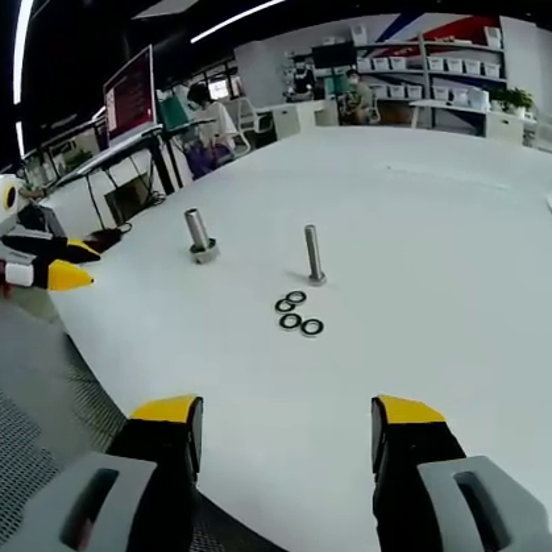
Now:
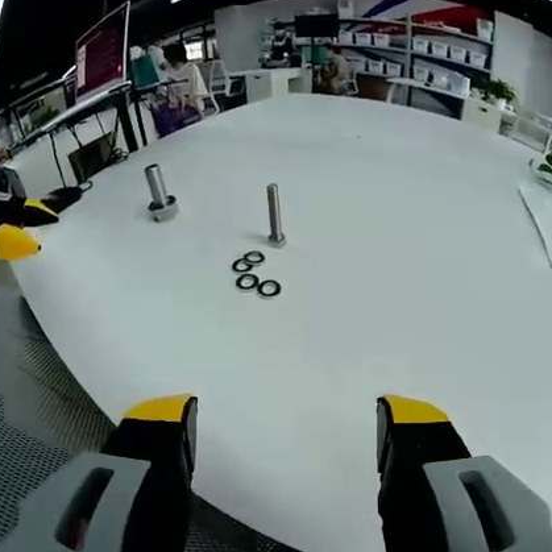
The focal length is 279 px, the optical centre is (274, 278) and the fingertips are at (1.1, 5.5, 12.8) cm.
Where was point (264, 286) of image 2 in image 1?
[307, 325]
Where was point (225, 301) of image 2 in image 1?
[268, 340]
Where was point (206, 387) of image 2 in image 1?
[239, 414]
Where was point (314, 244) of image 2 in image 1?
[353, 281]
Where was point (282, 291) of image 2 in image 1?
[325, 329]
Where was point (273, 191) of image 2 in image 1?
[311, 232]
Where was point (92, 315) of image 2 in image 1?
[138, 352]
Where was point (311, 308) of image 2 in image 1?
[353, 344]
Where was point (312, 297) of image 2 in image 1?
[354, 333]
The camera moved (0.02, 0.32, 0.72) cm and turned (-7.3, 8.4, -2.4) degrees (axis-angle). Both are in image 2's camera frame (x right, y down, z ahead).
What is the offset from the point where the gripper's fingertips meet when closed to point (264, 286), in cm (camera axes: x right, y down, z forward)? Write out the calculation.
Match in image 1: (307, 325)
Lens distortion: small
With the camera's turn undone = (307, 325) rotated by (7.3, -8.4, 2.4) degrees = (265, 289)
Shift in y = 289 - 286 = 3 px, too small to triangulate
Estimated depth ≈ 22.8 cm
Right of the camera = (x - centre x) * depth / focal length = (264 - 274) * 22.8 / 279 = -0.8 cm
Down from the camera = (y - centre y) * depth / focal length = (286 - 278) * 22.8 / 279 = 0.7 cm
From the fingertips = (right, down, depth) - fingertips = (-0.8, 0.7, 22.8) - (1.1, 5.5, 12.8) = (-1.9, -4.8, 10.0) cm
Is that point where the fingertips would close? no
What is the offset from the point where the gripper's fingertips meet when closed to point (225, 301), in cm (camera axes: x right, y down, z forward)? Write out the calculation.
Match in image 1: (268, 340)
Lens distortion: small
With the camera's turn undone = (268, 340) rotated by (7.3, -8.4, 2.4) degrees = (225, 303)
Shift in y = 303 - 301 = 2 px, too small to triangulate
Estimated depth ≈ 21.9 cm
Right of the camera = (x - centre x) * depth / focal length = (225 - 274) * 21.9 / 279 = -3.8 cm
Down from the camera = (y - centre y) * depth / focal length = (301 - 278) * 21.9 / 279 = 1.8 cm
From the fingertips = (right, down, depth) - fingertips = (-3.8, 1.8, 21.9) - (1.1, 5.5, 12.8) = (-4.9, -3.7, 9.1) cm
Is that point where the fingertips would close? no
